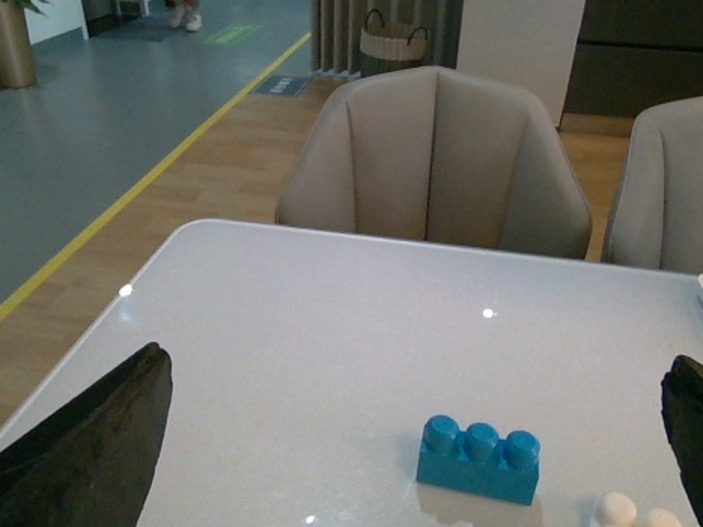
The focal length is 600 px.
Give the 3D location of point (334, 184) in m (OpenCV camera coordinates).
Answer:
(-0.025, -0.119, 0.897)

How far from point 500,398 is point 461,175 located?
387 mm

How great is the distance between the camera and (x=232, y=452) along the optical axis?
1.763ft

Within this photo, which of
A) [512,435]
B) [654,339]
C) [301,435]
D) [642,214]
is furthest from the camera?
[642,214]

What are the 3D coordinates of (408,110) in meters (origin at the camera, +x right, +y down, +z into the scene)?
(0.083, -0.221, 0.862)

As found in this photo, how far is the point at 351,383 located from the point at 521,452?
202mm

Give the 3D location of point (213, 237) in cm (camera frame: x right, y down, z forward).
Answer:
(-20.2, -3.9, 87.8)

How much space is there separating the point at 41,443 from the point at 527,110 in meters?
0.852

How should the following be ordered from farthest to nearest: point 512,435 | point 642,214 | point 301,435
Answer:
point 642,214
point 301,435
point 512,435

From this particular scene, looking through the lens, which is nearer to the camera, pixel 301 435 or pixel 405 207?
pixel 301 435

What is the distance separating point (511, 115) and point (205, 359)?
53.2 cm

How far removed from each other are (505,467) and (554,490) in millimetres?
67

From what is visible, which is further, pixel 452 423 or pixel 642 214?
pixel 642 214

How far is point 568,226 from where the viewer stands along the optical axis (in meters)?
0.857

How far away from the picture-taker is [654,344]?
68.3 cm

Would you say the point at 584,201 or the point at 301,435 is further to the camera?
the point at 584,201

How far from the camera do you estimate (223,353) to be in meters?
0.657

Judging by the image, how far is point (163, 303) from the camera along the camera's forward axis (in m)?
0.731

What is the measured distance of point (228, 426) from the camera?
564 millimetres

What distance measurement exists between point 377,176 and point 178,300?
1.124 feet

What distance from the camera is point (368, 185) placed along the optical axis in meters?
0.903

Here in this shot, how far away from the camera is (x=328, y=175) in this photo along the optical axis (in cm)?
89.0

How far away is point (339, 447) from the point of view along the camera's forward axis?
1.782ft
